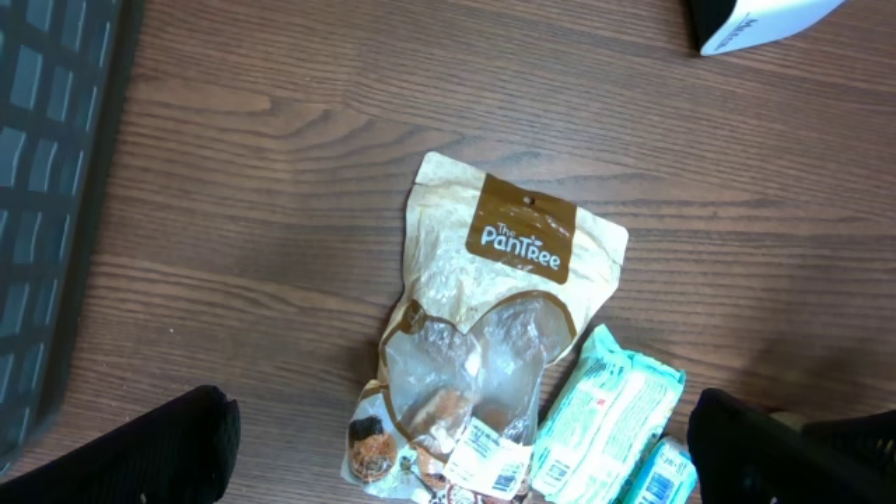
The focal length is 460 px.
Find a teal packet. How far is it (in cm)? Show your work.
Position in the image: (620, 394)
Edges: (555, 402), (647, 450)
Size in pixels = √((647 − 555)² + (450 − 402)²) = 104 px
Real size ≈ 7.0 cm
Distance = focal length × real size / size in pixels = 460 × 7.0 / 104 = 31.0 cm
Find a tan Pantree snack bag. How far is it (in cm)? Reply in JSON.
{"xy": [514, 256], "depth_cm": 28.5}
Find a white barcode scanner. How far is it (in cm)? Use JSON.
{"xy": [735, 23], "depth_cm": 28.6}
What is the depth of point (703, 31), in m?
0.31
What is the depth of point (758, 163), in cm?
33.5
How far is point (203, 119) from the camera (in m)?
0.30
